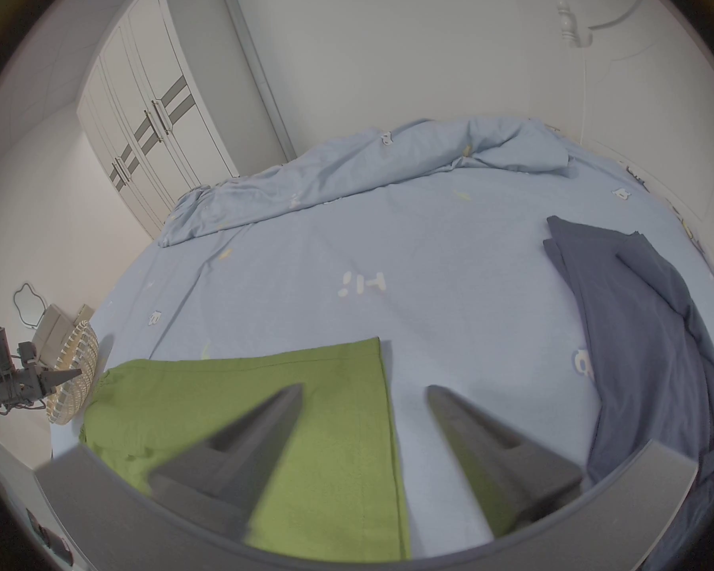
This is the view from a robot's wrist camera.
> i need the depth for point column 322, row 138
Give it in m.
1.169m.
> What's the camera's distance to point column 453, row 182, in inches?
12.8in.
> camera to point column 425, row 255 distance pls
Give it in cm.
21.8cm.
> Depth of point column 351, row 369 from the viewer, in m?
0.152m.
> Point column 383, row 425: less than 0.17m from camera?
Yes.
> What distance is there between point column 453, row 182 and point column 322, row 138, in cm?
121.6cm.
